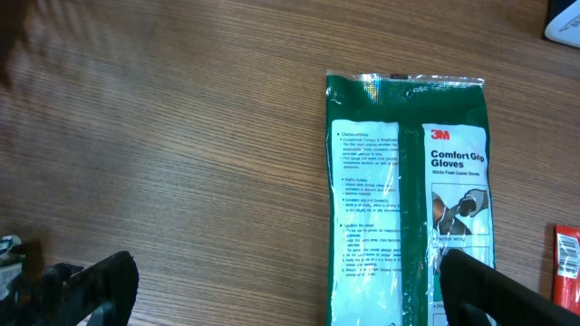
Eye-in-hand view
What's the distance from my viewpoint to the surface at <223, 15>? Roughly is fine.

10 in

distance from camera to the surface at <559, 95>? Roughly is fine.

10 in

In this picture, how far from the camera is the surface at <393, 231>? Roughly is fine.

9 in

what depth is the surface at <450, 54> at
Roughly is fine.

10 in

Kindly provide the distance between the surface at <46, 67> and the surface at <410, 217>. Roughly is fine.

12 in

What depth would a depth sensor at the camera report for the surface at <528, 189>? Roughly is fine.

10 in

